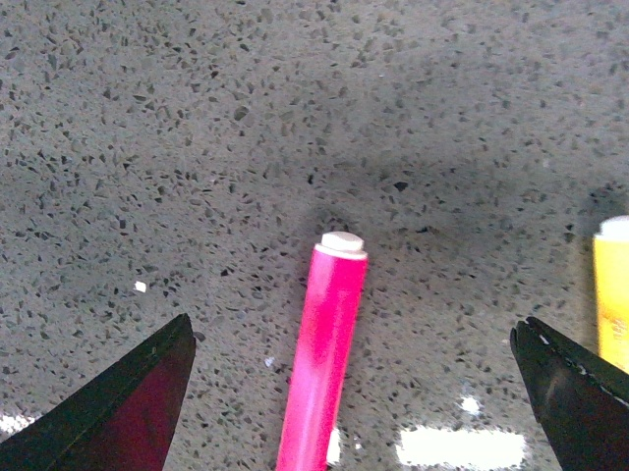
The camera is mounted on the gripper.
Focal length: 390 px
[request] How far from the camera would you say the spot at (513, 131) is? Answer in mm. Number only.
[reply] 114
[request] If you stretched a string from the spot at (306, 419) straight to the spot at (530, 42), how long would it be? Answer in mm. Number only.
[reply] 127
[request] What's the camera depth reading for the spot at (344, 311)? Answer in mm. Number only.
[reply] 111
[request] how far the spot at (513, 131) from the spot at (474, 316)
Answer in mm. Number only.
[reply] 57
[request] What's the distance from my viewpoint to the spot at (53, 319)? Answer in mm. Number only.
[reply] 126
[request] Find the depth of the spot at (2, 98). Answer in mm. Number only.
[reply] 117
